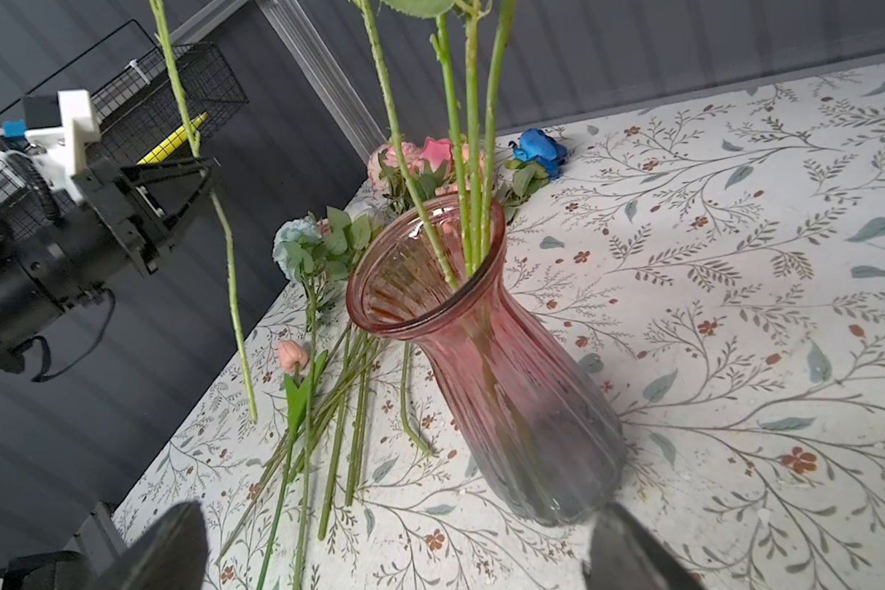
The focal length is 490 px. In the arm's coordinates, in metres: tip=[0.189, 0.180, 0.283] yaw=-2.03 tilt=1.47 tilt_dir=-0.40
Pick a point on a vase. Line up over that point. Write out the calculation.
Vase: pixel (537, 420)
Going straight down, the gripper lands: below the image
Error right in the image ≈ -0.004 m
Error up in the image ≈ 0.139 m
Image right, in the arm's axes = (cos(yaw), sin(yaw)) = (cos(-2.03), sin(-2.03)) = (-0.443, -0.896)
Image up, in the arm's axes = (-sin(yaw), cos(yaw)) = (0.896, -0.443)
Move = error right * image right + error up * image up = -0.004 * (-0.443, -0.896) + 0.139 * (0.896, -0.443) = (0.126, -0.058) m
New position = tip + move = (0.189, 0.180) + (0.126, -0.058) = (0.315, 0.122) m
Distance to move = sqrt(0.126^2 + (-0.058)^2) = 0.139 m
Lined up to begin with (within 0.02 m)? 0.139 >= 0.02, so no
